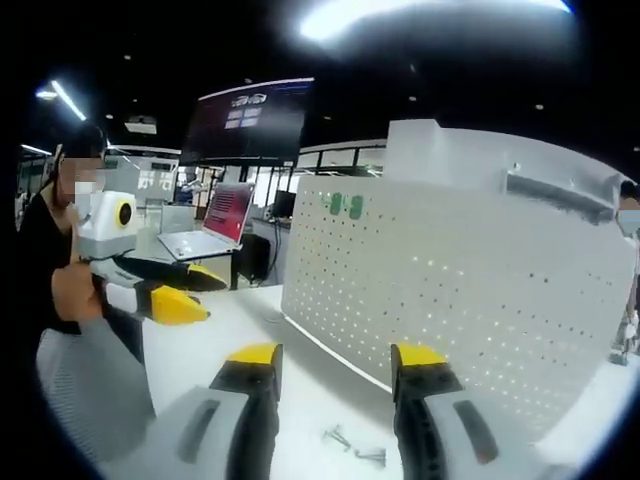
Between the spot at [188, 139] and the spot at [323, 309], what's the distance? Answer in m. Return JSON. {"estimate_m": 0.93}
Under 1 metre from the camera, the spot at [435, 162]? Return JSON. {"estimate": false}
Is the spot at [456, 151] at a shallower depth than the spot at [323, 309]? Return JSON. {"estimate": false}
Is the spot at [308, 158] located more distant from the camera compared to the spot at [260, 303]? Return JSON. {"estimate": true}
Between the spot at [398, 165] and the spot at [188, 139], which is nearer the lens? Return JSON. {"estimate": "spot at [188, 139]"}
